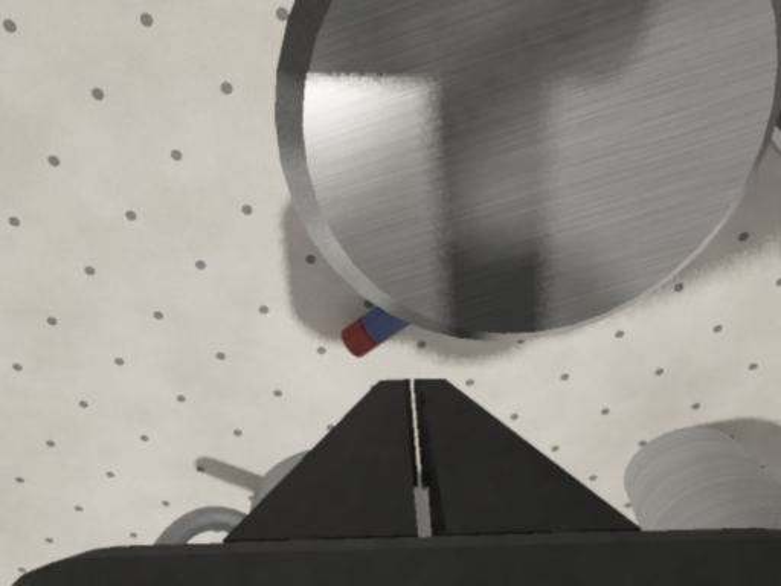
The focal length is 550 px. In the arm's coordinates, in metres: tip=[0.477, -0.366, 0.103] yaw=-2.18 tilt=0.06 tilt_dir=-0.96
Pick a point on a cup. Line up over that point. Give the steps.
Cup: pixel (700, 484)
Going straight down, the gripper lands at: (394, 244)
Offset right in the image ≈ 0.123 m
Offset up in the image ≈ -0.096 m
Image right, in the arm's axes = (cos(yaw), sin(yaw)) = (cos(-2.18), sin(-2.18)) = (-0.572, -0.820)
Image up, in the arm's axes = (-sin(yaw), cos(yaw)) = (0.820, -0.572)
Move = offset right × image right + offset up × image up = 0.123 × (-0.572, -0.820) + (-0.096) × (0.820, -0.572) = (-0.149, -0.046) m
Target = tip + move = (0.477, -0.366) + (-0.149, -0.046) = (0.328, -0.412) m
Distance to move = √((-0.149)² + (-0.046)²) = 0.156 m
Lined up to begin with (within 0.02 m)? 0.156 ≥ 0.02, so no
